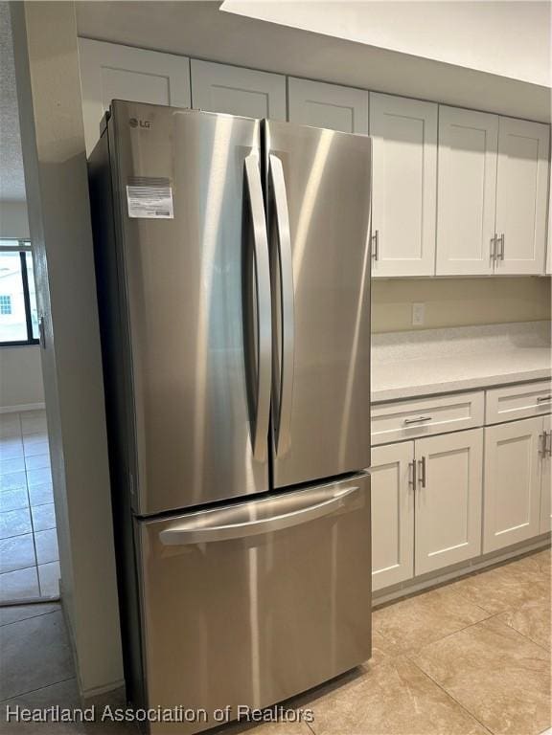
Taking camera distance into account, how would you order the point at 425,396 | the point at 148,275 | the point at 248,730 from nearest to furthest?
the point at 148,275 → the point at 248,730 → the point at 425,396

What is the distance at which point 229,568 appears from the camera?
1641 millimetres

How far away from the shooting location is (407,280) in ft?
9.95

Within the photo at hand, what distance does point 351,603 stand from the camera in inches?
74.4

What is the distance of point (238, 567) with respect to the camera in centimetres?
165

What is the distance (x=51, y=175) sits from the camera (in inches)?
63.7

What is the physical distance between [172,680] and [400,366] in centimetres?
182

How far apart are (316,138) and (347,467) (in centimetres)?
102

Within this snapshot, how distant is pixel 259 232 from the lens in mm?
1527

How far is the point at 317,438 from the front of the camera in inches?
68.6

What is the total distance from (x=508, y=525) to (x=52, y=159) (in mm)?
2468

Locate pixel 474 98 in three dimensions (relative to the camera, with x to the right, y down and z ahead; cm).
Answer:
(92, -125, 259)

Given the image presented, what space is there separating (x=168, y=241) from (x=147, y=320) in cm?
21

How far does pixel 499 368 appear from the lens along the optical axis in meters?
2.71

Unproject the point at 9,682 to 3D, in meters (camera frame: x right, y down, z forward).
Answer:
(-0.96, 1.14, 2.01)

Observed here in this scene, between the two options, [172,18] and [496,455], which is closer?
[172,18]

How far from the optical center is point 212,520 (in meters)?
1.60

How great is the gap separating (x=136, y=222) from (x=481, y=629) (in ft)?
6.60

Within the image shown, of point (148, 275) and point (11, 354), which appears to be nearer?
point (148, 275)

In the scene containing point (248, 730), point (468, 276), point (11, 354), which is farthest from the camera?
point (11, 354)

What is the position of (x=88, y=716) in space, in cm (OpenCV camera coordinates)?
(-61, 113, 181)

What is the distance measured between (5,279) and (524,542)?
6338 millimetres

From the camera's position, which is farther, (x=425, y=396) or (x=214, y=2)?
(x=425, y=396)
